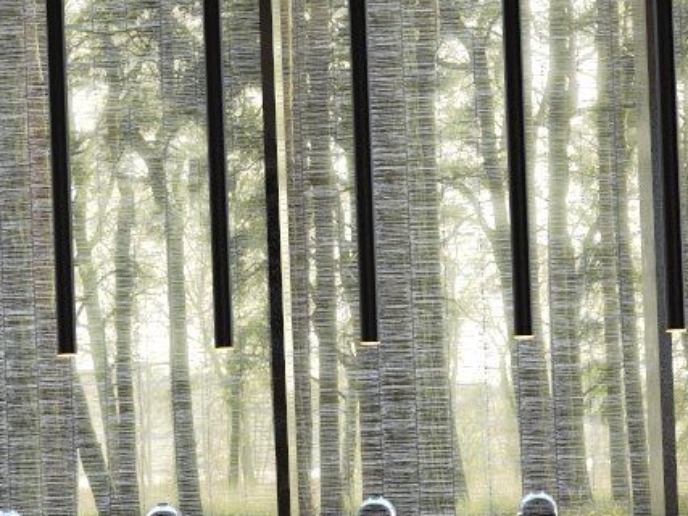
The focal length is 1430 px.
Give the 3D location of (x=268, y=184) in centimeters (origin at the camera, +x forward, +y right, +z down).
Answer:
(565, -30, -28)

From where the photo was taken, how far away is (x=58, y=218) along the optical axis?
447 cm

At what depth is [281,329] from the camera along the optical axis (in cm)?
559

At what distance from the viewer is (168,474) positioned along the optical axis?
221 inches

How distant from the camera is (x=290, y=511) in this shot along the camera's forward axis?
551 centimetres

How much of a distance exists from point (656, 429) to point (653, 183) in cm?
96

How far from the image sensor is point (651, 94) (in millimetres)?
5599

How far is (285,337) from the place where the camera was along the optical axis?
5.65m

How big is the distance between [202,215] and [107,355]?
67 cm

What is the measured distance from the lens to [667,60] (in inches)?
174

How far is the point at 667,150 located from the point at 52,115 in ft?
6.23

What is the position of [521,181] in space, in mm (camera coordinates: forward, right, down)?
(4402, 541, -230)

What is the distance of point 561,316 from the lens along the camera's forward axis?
559 centimetres

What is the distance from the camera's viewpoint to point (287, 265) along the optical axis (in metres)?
5.87

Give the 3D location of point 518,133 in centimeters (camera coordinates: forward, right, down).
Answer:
(442, 53, -38)
